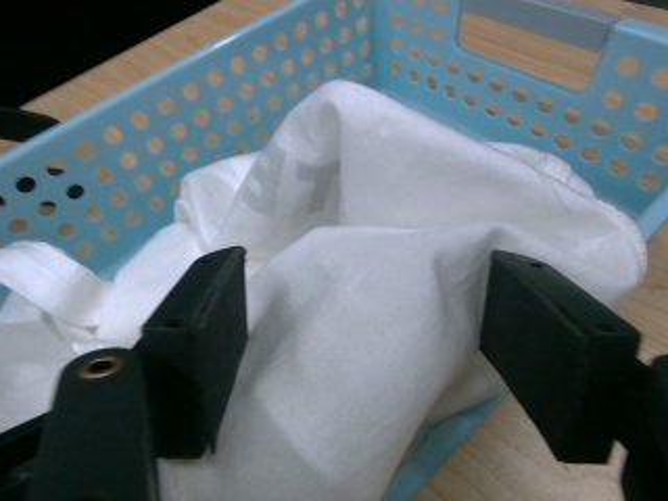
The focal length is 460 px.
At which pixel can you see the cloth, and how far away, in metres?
(385, 209), 0.108 metres

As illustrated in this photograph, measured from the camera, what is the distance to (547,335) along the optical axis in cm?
7.4

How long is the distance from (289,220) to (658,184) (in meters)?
0.181

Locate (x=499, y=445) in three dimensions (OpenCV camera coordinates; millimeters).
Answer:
(65, 76, 177)

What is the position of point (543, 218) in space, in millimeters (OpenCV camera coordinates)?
(42, -7, 92)

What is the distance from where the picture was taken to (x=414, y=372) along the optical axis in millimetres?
86

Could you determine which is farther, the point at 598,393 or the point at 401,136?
the point at 401,136

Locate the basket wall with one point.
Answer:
(552, 94)

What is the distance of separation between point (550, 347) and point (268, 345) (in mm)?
52

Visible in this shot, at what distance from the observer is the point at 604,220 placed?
0.286ft

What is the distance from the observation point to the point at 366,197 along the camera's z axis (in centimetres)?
10.9

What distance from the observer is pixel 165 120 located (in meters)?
0.231

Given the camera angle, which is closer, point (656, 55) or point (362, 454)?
point (362, 454)

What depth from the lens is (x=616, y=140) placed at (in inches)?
8.61

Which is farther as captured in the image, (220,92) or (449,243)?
(220,92)

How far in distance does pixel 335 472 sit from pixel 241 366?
27 millimetres

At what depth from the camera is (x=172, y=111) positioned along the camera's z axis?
23.1 cm

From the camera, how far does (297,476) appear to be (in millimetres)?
77
